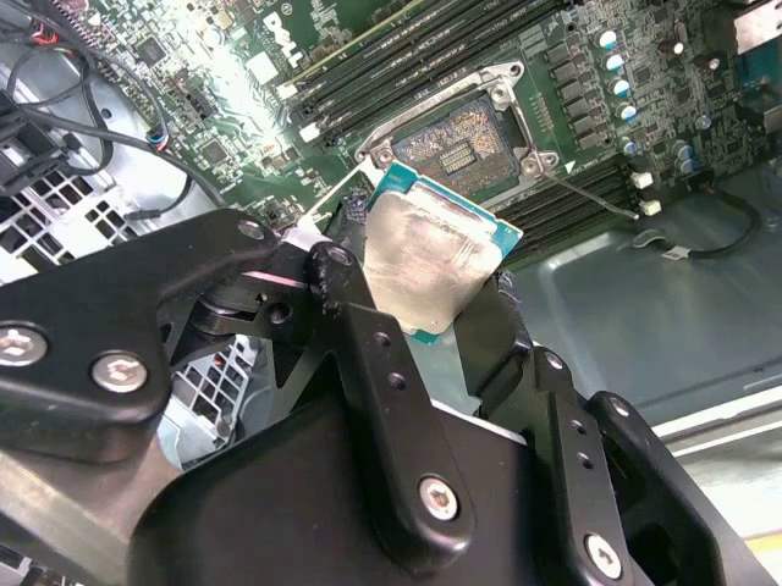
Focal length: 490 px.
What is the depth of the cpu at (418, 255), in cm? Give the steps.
Real size ≈ 3.9 cm
Edge pixels: (365, 224), (477, 289)
Apparent size = √((477 - 365)² + (289 - 224)²) = 129 px
Depth = focal length · real size / apparent size = 490 · 3.9 / 129 = 14.8 cm
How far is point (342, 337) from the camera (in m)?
0.088
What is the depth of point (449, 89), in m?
0.258
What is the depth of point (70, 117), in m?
0.265
